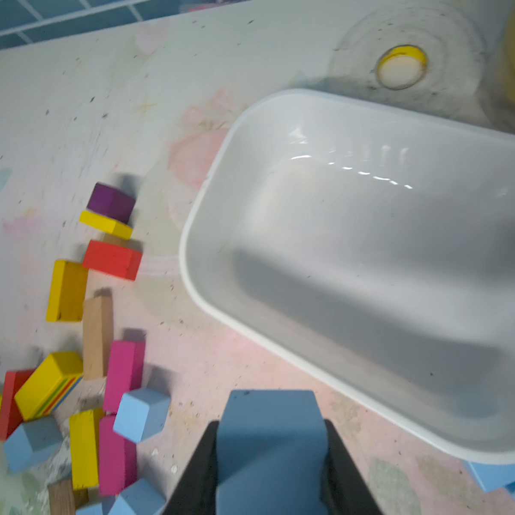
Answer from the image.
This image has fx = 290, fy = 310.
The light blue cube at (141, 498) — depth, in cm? 24.6 cm.
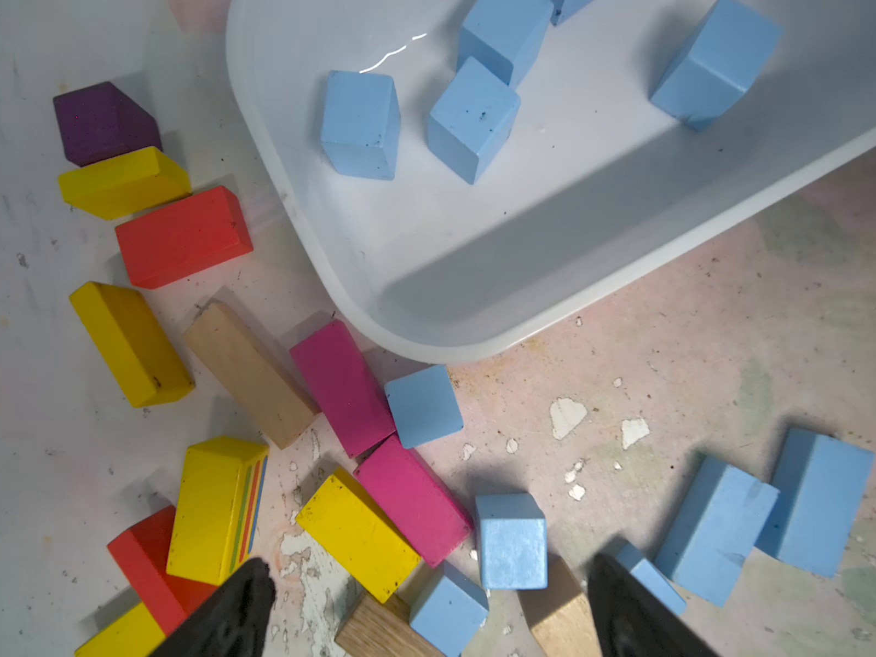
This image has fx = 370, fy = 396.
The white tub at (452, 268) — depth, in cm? 19.1 cm.
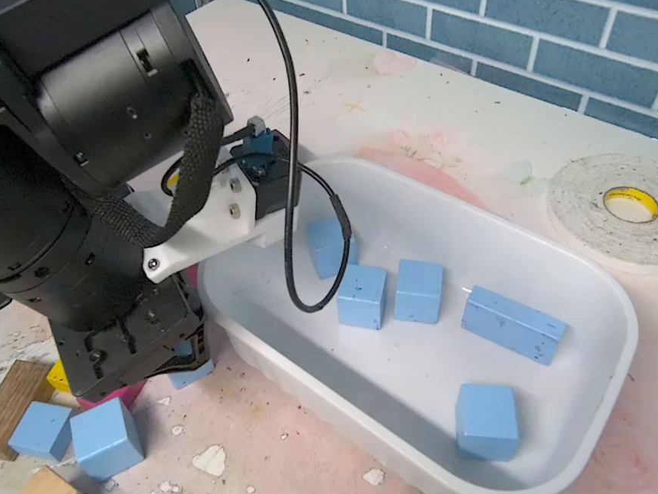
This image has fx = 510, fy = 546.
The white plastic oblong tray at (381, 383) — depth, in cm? 34.4 cm.
